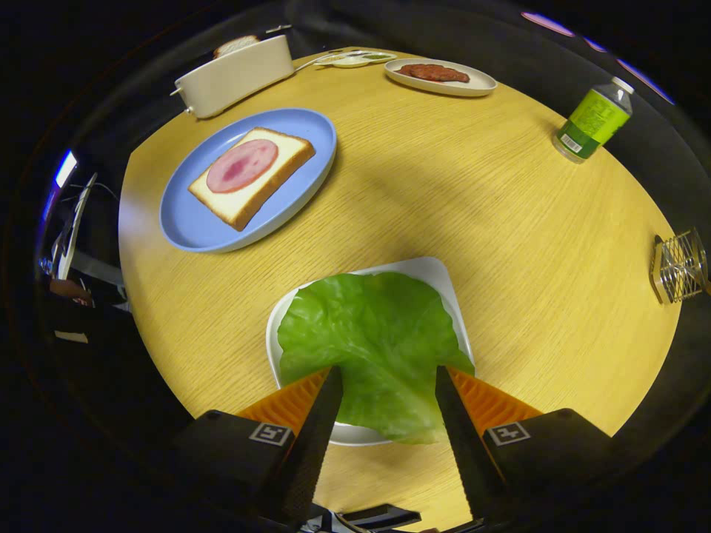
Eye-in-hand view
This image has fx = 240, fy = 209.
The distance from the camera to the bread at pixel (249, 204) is 18cm.
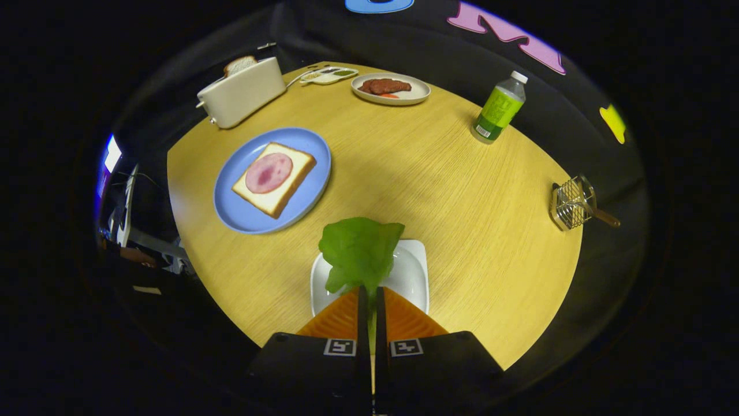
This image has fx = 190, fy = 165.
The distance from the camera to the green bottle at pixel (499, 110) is 23cm.
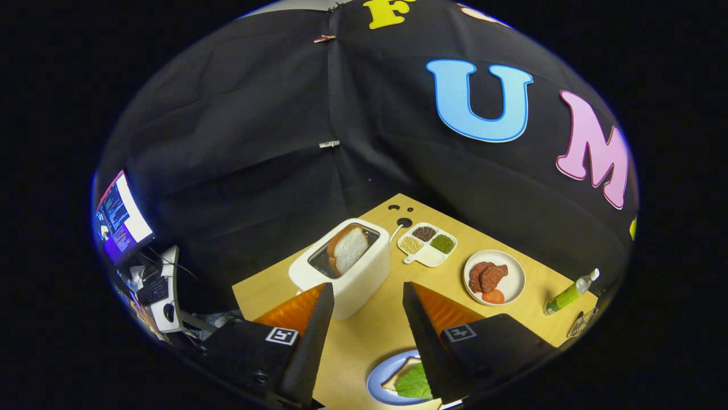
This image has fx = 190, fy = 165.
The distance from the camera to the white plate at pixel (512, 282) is 38cm.
